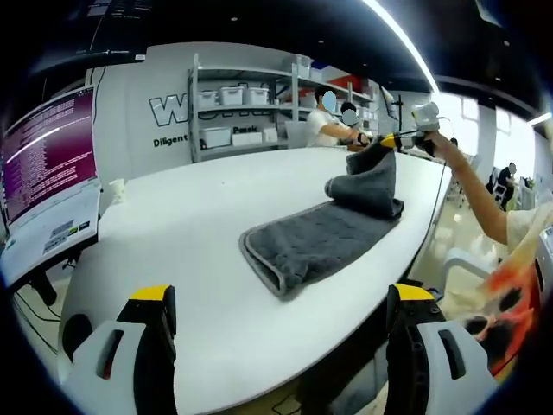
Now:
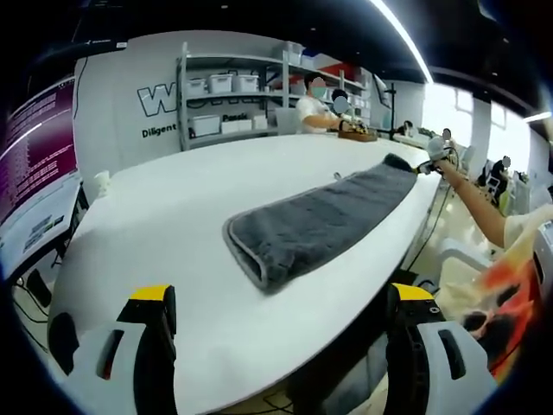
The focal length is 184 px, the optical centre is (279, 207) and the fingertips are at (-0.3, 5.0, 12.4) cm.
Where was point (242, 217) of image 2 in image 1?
[257, 230]
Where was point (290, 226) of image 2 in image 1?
[303, 239]
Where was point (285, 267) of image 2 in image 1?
[300, 276]
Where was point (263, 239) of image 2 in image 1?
[278, 251]
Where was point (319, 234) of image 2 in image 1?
[329, 246]
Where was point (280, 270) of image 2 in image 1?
[296, 279]
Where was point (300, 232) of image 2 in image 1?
[312, 244]
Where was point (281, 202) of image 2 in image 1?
[293, 217]
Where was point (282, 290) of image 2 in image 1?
[297, 297]
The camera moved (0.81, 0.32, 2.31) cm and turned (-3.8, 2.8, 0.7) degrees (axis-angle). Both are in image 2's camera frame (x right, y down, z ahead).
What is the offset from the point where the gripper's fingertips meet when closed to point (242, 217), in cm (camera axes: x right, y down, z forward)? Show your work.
In image 1: (257, 230)
Lens distortion: small
Corrected for the turn = (257, 230) rotated by (3.8, -2.8, -0.7) degrees = (248, 218)
Shift in x = 248 - 242 = 6 px, too small to triangulate
Depth by eye ≈ 31.9 cm
Right of the camera ≈ -6.7 cm
Down from the camera ≈ 1.7 cm
Offset = (right, down, depth) - fingertips = (-6.7, 1.7, 31.9) - (-0.3, 5.0, 12.4) = (-6.4, -3.3, 19.5) cm
If I closed now, would that point be between the fingertips? no
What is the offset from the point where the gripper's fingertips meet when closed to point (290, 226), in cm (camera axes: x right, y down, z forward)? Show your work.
In image 1: (303, 239)
Lens distortion: small
Corrected for the turn = (303, 239) rotated by (3.8, -2.8, -0.7) degrees = (294, 226)
Shift in x = 294 - 290 = 4 px, too small to triangulate
Depth by eye ≈ 29.3 cm
Right of the camera = (x - centre x) · depth / focal length = (290 - 279) · 29.3 / 184 = 1.8 cm
Down from the camera = (y - centre y) · depth / focal length = (226 - 207) · 29.3 / 184 = 3.0 cm
Offset = (right, down, depth) - fingertips = (1.8, 3.0, 29.3) - (-0.3, 5.0, 12.4) = (2.1, -2.0, 16.9) cm
If I closed now, would that point be between the fingertips? no
